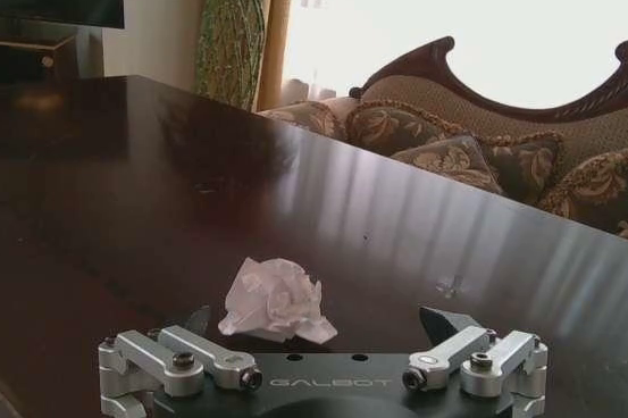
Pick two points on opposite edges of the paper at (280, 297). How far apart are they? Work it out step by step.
Real size: about 4.4 cm
Edge pixels: (276, 341), (285, 259)
Size in the image = sqrt((285 - 276)^2 + (341 - 259)^2) = 82 px
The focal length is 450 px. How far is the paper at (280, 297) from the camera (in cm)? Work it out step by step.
Distance = focal length * real size / size in the image = 450 * 4.4 / 82 = 24.1 cm
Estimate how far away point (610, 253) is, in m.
0.38
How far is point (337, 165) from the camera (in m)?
0.49
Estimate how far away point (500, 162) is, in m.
1.38
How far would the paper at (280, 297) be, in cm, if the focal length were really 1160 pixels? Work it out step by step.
Distance = focal length * real size / size in the image = 1160 * 4.4 / 82 = 62.2 cm
